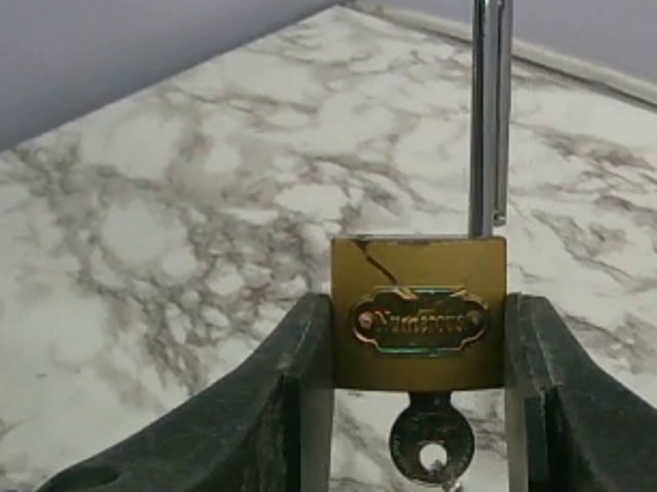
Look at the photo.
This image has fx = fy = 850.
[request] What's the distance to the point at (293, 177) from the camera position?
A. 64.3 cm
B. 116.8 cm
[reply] A
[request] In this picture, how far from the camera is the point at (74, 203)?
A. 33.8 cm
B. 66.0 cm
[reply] B
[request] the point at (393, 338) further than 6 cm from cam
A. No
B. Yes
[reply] B
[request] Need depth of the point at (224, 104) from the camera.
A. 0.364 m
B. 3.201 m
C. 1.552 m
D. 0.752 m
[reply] D
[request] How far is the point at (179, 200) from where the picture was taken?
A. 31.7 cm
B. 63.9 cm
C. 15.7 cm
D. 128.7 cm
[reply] B
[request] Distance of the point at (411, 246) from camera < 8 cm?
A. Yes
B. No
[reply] B
